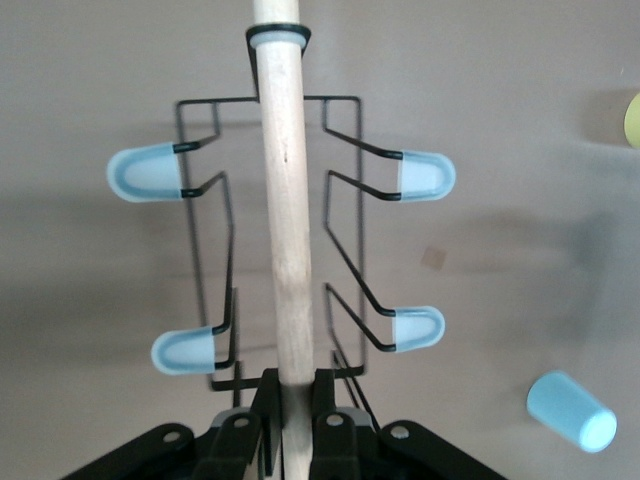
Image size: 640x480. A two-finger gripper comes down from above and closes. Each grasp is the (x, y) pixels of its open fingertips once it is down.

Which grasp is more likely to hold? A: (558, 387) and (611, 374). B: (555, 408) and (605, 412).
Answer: B

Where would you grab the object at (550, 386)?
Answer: [[559, 441], [596, 390]]

